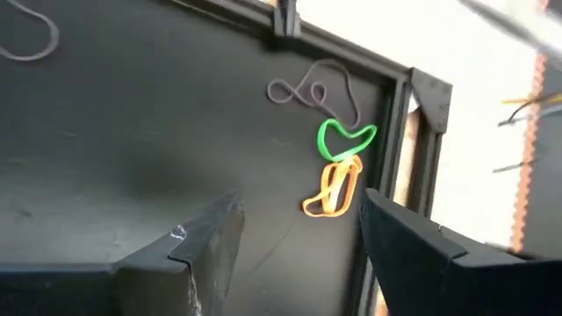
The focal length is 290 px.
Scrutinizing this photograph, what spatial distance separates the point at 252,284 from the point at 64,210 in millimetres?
160

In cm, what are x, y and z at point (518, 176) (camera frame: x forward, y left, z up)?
(36.7, -30.9, -2.5)

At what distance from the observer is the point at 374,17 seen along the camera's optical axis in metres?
0.302

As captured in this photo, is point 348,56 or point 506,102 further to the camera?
point 506,102

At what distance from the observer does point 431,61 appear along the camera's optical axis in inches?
12.80

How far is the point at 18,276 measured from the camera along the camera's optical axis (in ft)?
0.111

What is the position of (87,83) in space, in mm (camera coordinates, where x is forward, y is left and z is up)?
(217, 148, 56)

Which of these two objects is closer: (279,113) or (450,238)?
(450,238)

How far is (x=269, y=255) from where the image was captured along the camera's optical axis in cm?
26.0

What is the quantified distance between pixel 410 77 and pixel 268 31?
0.518 ft

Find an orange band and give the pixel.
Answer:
(334, 188)

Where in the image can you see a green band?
[347,139]

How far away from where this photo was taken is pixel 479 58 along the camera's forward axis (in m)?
0.352

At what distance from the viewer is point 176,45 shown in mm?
240

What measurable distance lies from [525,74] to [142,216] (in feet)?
1.608

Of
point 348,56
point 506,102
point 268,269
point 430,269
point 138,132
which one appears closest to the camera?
point 430,269

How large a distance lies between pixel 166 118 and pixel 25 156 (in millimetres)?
99

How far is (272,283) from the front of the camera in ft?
0.855

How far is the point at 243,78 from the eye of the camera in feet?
0.849
